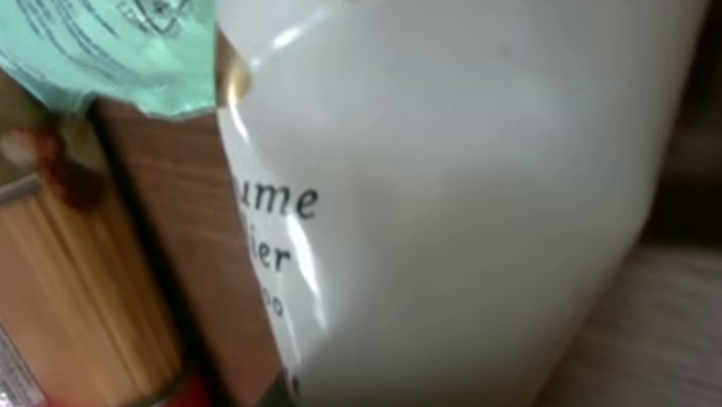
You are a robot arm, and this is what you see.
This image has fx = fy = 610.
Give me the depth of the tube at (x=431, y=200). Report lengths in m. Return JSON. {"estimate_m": 0.060}
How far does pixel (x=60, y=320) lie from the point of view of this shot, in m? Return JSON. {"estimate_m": 0.170}
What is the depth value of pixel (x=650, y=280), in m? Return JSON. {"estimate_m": 0.096}
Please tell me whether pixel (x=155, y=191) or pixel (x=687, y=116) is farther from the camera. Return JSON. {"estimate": "pixel (x=155, y=191)"}
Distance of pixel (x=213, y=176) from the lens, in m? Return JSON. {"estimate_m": 0.151}
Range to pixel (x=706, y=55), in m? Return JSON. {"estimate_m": 0.074}
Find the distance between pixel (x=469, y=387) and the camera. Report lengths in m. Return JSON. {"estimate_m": 0.067}
